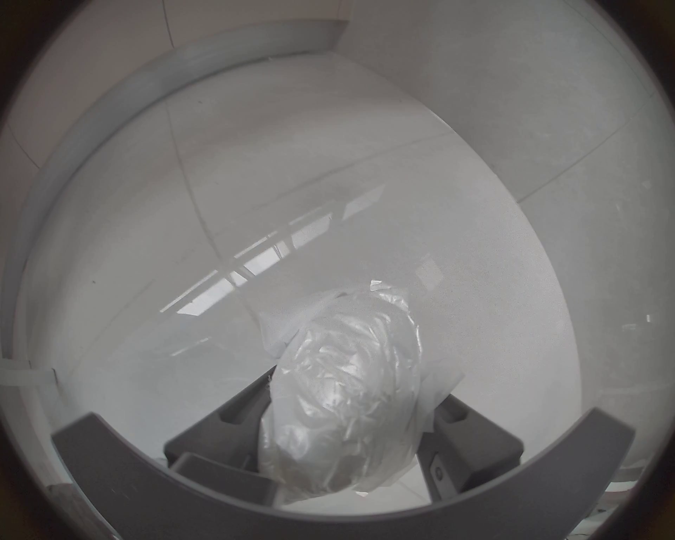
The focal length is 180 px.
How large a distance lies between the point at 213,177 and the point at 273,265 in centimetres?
13.8

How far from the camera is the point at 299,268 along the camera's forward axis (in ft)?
0.543

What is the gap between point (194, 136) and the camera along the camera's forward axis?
0.186 m

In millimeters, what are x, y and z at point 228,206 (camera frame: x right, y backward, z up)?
(-115, -169, 68)

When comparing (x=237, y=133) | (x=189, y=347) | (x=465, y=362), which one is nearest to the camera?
(x=189, y=347)

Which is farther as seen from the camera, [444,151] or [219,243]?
[444,151]

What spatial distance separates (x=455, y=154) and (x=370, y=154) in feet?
0.591

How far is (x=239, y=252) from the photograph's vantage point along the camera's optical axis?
16.0cm

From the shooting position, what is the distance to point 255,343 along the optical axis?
14.3 cm

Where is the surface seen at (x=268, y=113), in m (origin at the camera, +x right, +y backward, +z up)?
(-0.106, -0.214, 0.240)

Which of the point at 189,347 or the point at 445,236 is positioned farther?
the point at 445,236

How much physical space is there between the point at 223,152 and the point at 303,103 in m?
0.159

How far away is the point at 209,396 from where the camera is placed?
0.403ft

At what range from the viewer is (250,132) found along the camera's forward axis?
0.200 metres

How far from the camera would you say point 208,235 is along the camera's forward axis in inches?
6.24

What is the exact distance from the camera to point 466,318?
180 millimetres

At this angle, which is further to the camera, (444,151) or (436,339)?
(444,151)

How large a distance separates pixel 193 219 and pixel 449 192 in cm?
32.8

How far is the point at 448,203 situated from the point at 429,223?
0.058m

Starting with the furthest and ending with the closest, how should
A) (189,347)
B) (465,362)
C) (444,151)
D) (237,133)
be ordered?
(444,151) > (237,133) > (465,362) > (189,347)

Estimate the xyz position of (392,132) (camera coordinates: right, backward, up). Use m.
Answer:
(0.087, -0.240, 0.219)

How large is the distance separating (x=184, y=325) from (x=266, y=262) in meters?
0.101

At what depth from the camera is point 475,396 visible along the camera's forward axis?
0.517 ft
